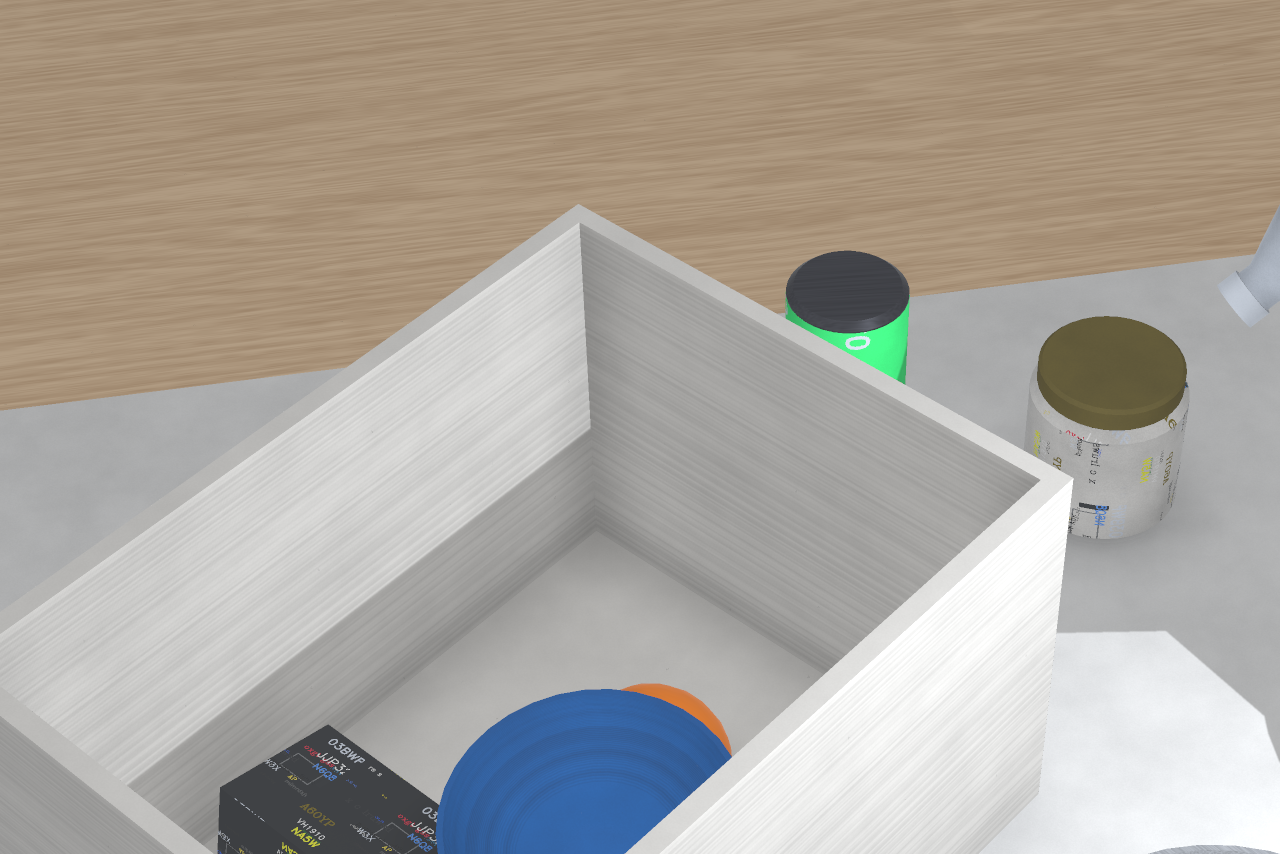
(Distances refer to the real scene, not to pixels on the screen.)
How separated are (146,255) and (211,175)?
151mm

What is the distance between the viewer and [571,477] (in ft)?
4.830

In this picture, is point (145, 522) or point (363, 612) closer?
point (145, 522)

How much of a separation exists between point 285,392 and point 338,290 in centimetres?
140.8

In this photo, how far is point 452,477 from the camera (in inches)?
54.57

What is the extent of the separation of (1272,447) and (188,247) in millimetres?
1750

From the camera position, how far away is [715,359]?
4.433ft

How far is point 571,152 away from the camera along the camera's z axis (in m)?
3.173

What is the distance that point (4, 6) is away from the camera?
3.418 meters

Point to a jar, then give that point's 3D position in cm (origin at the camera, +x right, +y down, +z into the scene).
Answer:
(1110, 421), at (24.5, -0.3, 144.3)

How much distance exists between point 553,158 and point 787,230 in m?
0.296

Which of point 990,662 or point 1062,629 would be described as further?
point 1062,629

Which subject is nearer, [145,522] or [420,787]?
[145,522]

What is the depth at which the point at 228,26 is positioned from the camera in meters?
3.373

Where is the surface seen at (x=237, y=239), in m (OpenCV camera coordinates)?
(-0.446, -0.208, 3.076)

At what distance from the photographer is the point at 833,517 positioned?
135.4cm

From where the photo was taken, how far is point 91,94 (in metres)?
3.280

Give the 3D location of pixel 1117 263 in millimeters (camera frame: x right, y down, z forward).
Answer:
(517, -177, 3004)
